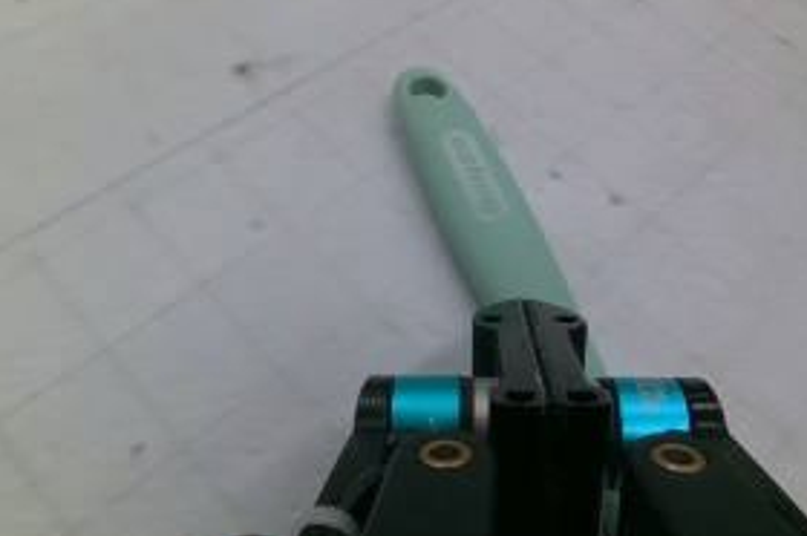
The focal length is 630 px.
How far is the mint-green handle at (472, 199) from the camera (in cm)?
12.0
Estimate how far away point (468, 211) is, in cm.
11.6
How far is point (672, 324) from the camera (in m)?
0.123
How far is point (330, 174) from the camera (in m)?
0.132
